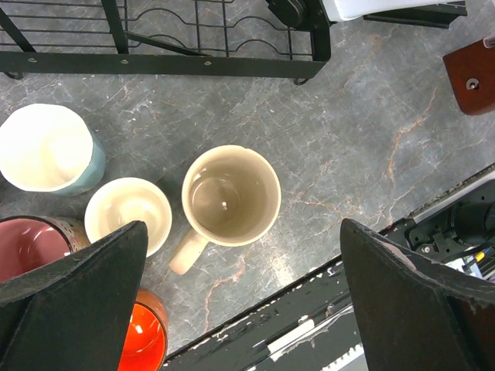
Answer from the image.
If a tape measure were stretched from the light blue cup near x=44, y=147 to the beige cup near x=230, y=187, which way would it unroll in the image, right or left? right
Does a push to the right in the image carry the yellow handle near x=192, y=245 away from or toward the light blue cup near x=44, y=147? away from
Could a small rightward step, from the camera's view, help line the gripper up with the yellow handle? no
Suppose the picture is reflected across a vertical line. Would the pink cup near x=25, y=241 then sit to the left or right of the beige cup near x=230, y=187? right
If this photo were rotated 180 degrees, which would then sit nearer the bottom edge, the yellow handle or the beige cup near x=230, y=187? the beige cup
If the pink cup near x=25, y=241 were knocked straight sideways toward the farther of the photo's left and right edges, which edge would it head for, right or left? right
